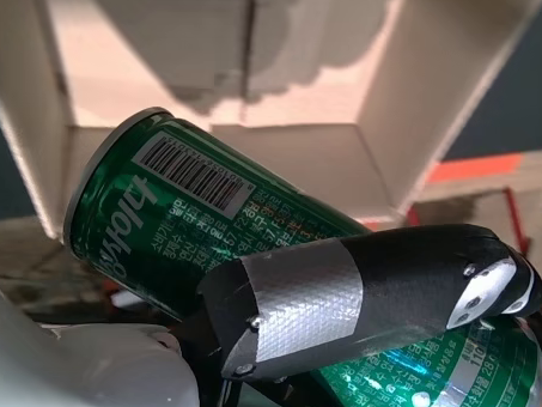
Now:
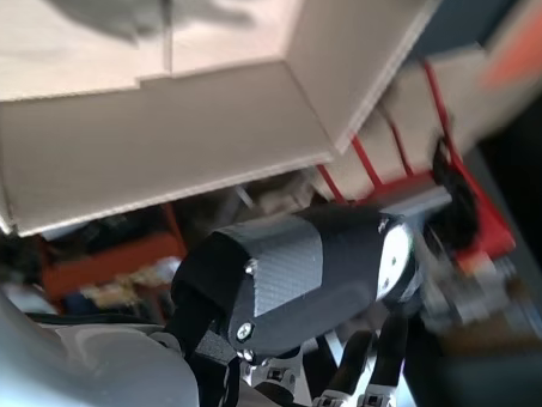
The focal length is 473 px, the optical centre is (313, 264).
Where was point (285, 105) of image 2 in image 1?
[350, 166]
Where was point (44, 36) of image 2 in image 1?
[132, 68]
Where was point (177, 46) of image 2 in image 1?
[253, 99]
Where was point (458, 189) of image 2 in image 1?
[533, 315]
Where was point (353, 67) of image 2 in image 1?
[422, 124]
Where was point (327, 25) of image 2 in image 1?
[400, 86]
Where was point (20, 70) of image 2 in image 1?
[106, 98]
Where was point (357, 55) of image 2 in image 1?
[426, 111]
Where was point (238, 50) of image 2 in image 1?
[311, 110]
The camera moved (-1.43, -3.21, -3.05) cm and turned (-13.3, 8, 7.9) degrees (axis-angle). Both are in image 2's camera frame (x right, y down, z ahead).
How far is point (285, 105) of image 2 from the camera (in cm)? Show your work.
In image 1: (350, 166)
Lens distortion: small
With the camera's turn undone = (350, 166) rotated by (13.3, -8, -7.9) degrees = (261, 44)
Disparity in y = 44 - 105 = -61 px
Pixels from centre = 44 - 264 = -220 px
Depth = (focal length * move down - pixels from centre * move ahead) / disparity = (473 * (-3.21) - (-220) * (-3.05)) / (-61) = (-1518.33 - 671) / (-61) = -2189.33 / (-61) = 35.9 cm
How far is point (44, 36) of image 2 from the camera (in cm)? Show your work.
In image 1: (132, 68)
Lens distortion: small
With the camera's turn undone = (132, 68) rotated by (13.3, -8, -7.9) degrees = (-21, -60)
Disparity in y = -60 - 36 = -96 px
Pixels from centre = -60 - 264 = -324 px
Depth = (focal length * move down - pixels from centre * move ahead) / disparity = (473 * (-3.21) - (-324) * (-3.05)) / (-96) = (-1518.33 - 988.2) / (-96) = -2506.53 / (-96) = 26.1 cm
